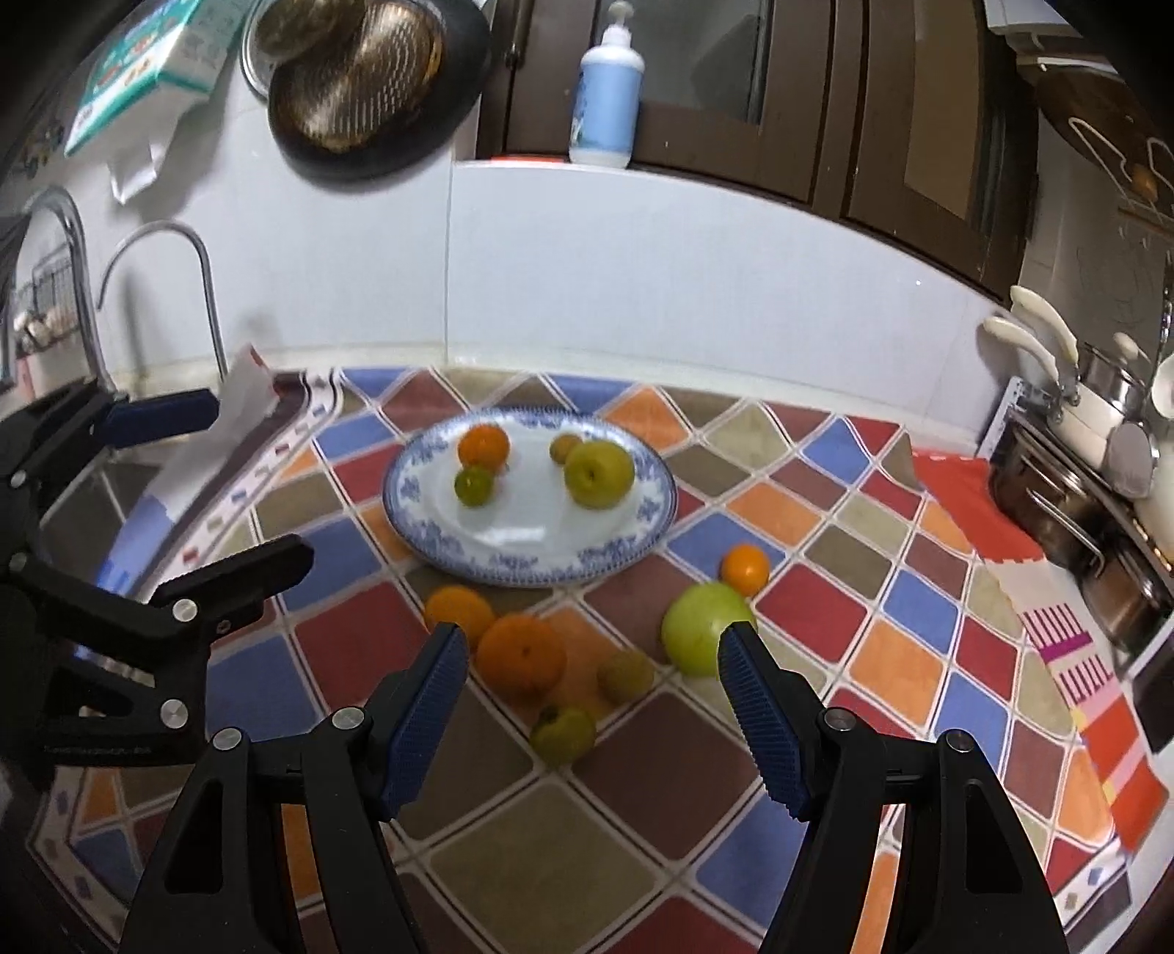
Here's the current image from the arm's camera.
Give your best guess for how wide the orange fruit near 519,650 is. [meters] 0.040
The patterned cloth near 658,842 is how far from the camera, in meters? 0.153
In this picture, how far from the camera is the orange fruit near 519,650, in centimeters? 19.2
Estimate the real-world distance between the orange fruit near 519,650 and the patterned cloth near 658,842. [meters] 0.108
